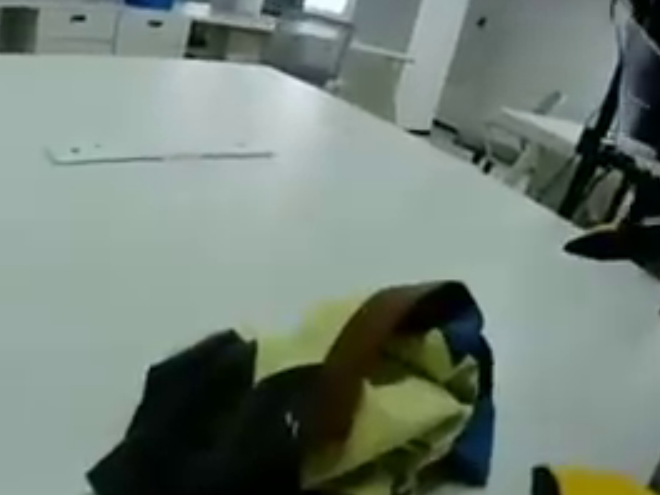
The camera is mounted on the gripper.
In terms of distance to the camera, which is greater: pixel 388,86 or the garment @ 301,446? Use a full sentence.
Depth comparison of pixel 388,86 and the garment @ 301,446: the farther is pixel 388,86.

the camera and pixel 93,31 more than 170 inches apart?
Nope

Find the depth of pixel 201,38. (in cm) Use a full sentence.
The depth of pixel 201,38 is 306 centimeters.

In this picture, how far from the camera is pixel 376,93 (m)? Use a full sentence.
In this image, the depth of pixel 376,93 is roughly 3.97 meters.

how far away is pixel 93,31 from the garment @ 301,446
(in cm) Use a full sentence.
The garment @ 301,446 and pixel 93,31 are 245 centimeters apart.

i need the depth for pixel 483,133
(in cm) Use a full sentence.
Pixel 483,133 sits 515 centimeters from the camera.

